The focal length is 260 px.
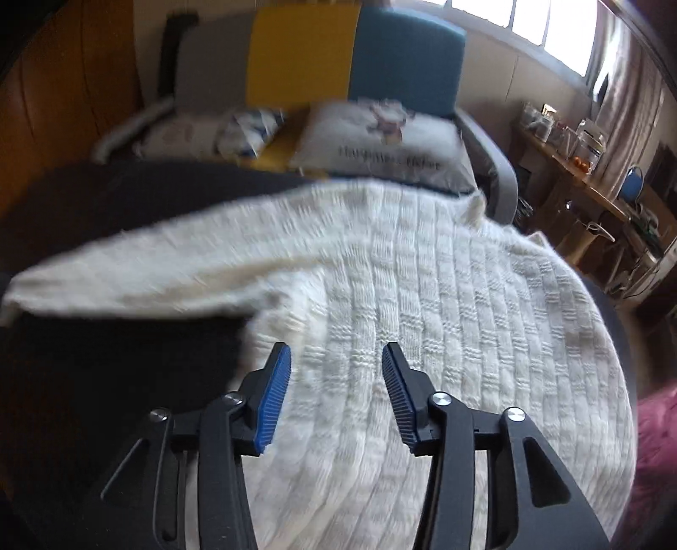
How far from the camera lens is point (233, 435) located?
6.2 centimetres

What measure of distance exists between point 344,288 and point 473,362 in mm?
118

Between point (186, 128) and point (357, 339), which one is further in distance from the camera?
point (186, 128)

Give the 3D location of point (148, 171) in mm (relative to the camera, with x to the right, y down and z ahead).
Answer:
(-331, -194, 345)

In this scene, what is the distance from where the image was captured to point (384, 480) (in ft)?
0.40

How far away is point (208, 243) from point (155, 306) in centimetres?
8.1

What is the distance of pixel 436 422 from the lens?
0.07 m

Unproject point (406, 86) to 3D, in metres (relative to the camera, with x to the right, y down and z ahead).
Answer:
(0.235, -0.638, 0.657)

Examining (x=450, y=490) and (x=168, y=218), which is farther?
(x=168, y=218)

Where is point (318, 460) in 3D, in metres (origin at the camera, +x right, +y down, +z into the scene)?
(-0.010, 0.108, 0.131)

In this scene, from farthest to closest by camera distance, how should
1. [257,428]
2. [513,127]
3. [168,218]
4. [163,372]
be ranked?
1. [513,127]
2. [168,218]
3. [163,372]
4. [257,428]

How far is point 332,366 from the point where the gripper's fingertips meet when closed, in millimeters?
46

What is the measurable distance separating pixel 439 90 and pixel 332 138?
1.415 feet

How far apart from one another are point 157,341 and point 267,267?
0.383 ft

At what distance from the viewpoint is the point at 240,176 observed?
320mm

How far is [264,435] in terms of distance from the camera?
0.223 ft

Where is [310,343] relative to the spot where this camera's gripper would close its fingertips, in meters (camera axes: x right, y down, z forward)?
(-0.019, 0.007, 0.050)

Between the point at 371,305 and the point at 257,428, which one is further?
the point at 371,305

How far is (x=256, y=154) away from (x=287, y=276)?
567mm

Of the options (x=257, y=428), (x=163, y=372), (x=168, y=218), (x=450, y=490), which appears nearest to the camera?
(x=450, y=490)

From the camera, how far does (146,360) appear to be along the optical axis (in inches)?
6.49

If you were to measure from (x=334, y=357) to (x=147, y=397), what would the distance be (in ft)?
0.49

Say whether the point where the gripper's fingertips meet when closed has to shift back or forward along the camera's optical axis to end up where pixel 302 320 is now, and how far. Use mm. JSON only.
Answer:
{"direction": "forward", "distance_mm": 58}

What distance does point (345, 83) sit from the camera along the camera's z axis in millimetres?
683

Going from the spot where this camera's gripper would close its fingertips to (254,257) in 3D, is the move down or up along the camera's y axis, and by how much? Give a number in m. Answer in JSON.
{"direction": "up", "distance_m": 0.058}

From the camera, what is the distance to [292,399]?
157 mm

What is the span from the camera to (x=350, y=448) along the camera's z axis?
0.14 m
